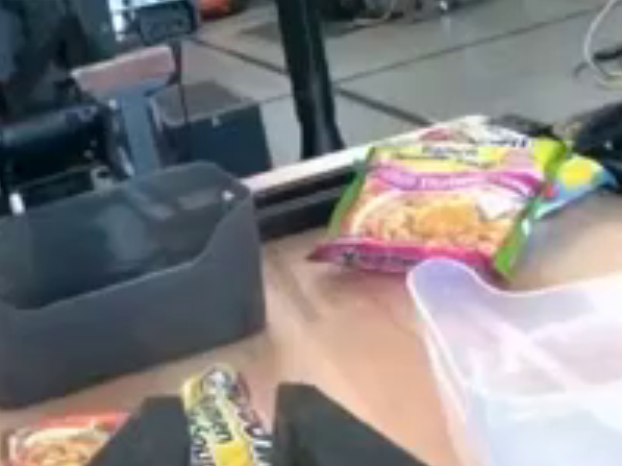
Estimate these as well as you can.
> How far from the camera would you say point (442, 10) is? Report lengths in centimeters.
The camera is 580.0 cm from point (442, 10).
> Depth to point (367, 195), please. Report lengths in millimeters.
I'd estimate 678 mm.
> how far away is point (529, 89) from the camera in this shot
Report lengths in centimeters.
Point (529, 89) sits about 406.3 cm away.
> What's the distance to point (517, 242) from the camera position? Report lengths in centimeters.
Looks like 63.1 cm.
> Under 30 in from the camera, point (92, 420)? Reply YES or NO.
YES.
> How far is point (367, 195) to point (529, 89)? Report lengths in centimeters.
About 350.5 cm.
